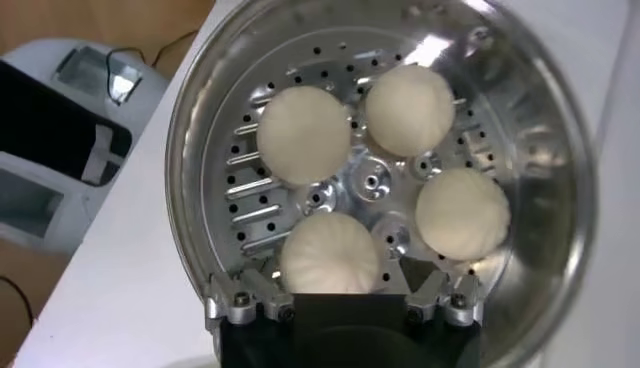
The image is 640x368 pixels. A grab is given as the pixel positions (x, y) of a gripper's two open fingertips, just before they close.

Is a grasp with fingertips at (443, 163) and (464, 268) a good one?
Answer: Yes

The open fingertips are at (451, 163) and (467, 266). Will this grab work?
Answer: Yes

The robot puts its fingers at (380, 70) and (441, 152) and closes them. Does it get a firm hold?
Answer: Yes

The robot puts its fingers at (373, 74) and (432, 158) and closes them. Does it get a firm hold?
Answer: Yes

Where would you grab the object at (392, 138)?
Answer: [[368, 78], [439, 153]]

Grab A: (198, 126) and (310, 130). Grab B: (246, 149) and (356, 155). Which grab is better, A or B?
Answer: B

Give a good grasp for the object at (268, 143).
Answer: [[249, 123], [355, 158]]

